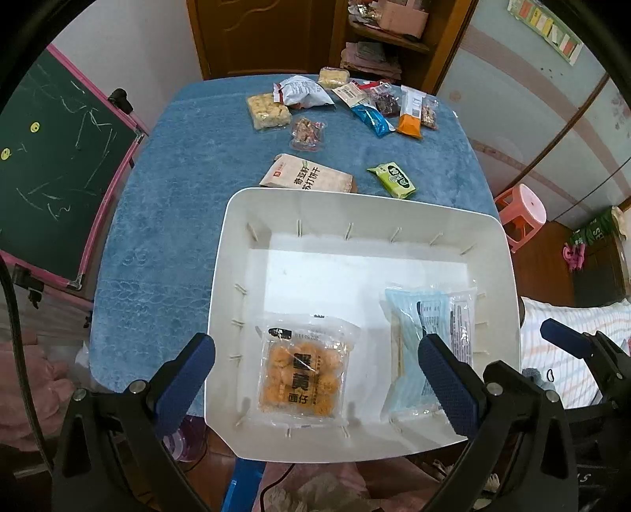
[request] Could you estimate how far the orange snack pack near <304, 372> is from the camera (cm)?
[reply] 24.2cm
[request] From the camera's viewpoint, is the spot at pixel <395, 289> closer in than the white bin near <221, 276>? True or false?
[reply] false
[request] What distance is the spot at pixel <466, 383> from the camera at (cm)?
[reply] 6.6cm
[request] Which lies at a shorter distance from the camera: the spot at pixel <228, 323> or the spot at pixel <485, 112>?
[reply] the spot at pixel <228, 323>
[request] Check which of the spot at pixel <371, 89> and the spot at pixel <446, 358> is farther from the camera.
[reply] the spot at pixel <371, 89>
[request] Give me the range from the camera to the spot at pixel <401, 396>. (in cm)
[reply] 24.3cm
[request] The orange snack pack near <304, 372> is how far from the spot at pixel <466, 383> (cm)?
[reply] 20.1cm
